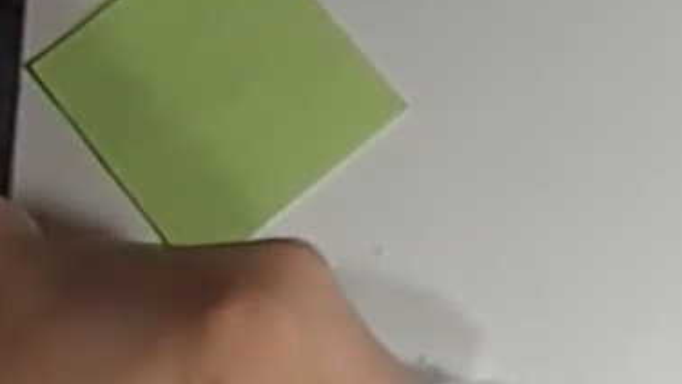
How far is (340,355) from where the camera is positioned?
0.855 feet

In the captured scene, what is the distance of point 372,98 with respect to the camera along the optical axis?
373 mm

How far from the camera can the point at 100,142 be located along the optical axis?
368 mm

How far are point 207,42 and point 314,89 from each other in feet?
0.108

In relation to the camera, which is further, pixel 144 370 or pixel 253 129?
pixel 253 129

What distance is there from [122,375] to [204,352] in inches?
0.73

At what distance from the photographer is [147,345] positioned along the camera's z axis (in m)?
0.248

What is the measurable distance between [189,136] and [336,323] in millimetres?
120

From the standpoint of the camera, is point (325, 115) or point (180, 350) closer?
point (180, 350)

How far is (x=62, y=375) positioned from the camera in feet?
0.829

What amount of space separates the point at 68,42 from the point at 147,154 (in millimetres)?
39

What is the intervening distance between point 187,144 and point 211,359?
0.134 m

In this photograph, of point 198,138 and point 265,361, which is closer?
point 265,361

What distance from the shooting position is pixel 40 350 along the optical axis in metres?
0.254

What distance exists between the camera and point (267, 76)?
14.67 inches

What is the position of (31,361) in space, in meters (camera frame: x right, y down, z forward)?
(-0.059, 0.032, 0.254)

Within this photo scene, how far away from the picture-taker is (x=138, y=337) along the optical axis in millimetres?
249

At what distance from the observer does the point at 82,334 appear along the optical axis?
0.829ft

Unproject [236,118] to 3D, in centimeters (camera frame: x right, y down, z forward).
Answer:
(-2.9, -2.0, 37.0)

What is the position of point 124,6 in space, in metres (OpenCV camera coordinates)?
(-0.061, -0.052, 0.372)

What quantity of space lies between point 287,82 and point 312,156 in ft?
0.072
